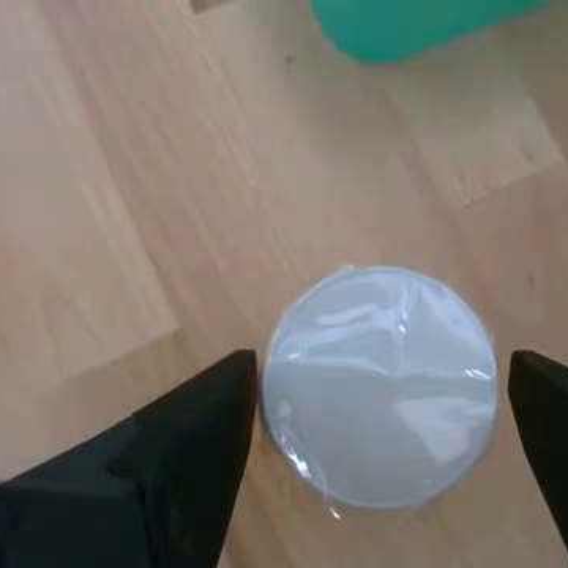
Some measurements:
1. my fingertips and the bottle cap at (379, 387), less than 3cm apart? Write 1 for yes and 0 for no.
1
